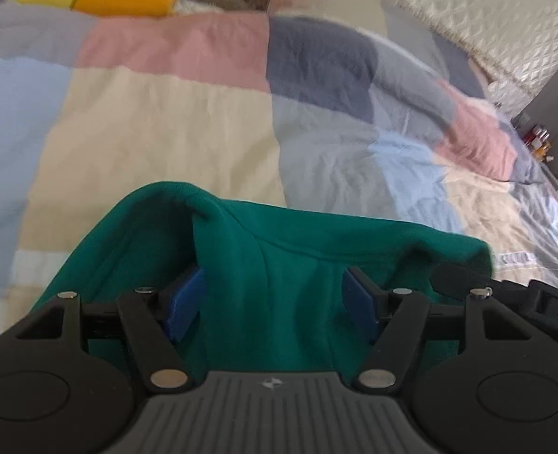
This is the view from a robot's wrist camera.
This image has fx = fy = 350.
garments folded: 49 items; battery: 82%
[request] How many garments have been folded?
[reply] 49 items have been folded.
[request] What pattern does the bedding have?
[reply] It has a patchwork of blocks in muted blue, pink, cream and grey.
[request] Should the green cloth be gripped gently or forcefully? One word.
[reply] Gently
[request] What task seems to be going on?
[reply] The grippers seem to be handling a green cloth, perhaps to fold or spread it out.
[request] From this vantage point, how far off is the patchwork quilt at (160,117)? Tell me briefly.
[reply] 34.5 cm or so.
